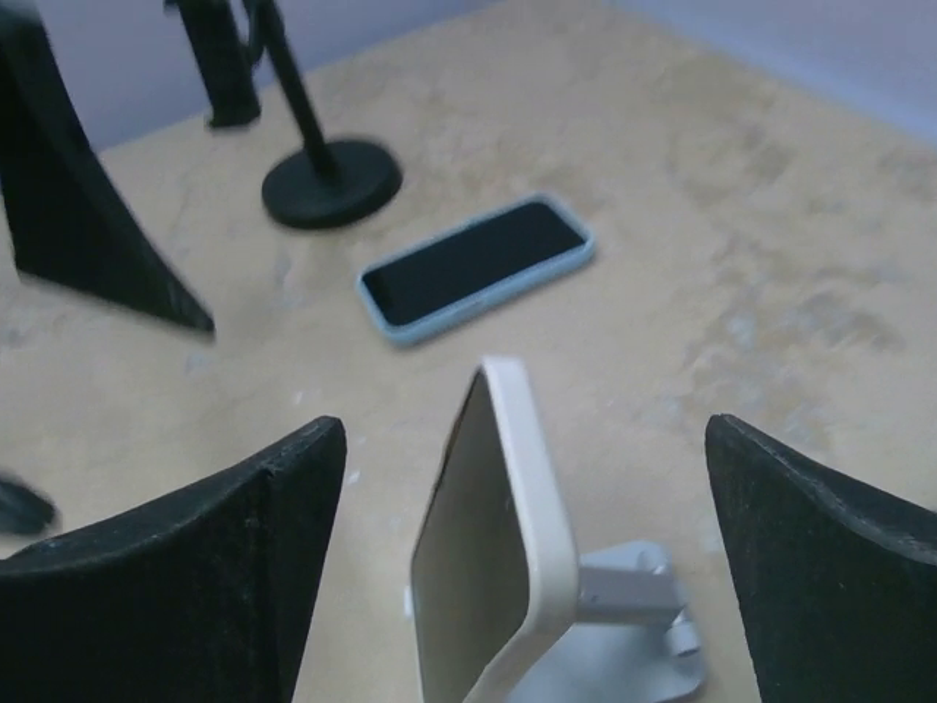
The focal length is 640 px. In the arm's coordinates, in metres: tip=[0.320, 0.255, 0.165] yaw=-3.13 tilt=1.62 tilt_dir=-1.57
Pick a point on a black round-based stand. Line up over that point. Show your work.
Black round-based stand: pixel (319, 198)
Spot straight below the gripper: (528, 441)
Offset right in the image ≈ -0.177 m
Offset up in the image ≈ 0.323 m
Image right, in the arm's axes = (cos(yaw), sin(yaw)) = (cos(-3.13), sin(-3.13)) = (-1.000, -0.012)
Image up, in the arm's axes = (-sin(yaw), cos(yaw)) = (0.012, -1.000)
Move = offset right * image right + offset up * image up = -0.177 * (-1.000, -0.012) + 0.323 * (0.012, -1.000) = (0.181, -0.321) m
Goal = tip + move = (0.320, 0.255) + (0.181, -0.321) = (0.501, -0.066) m
Length of the move = sqrt(0.181^2 + (-0.321)^2) = 0.369 m
Lined up already (within 0.02 m)? 0.369 >= 0.02, so no
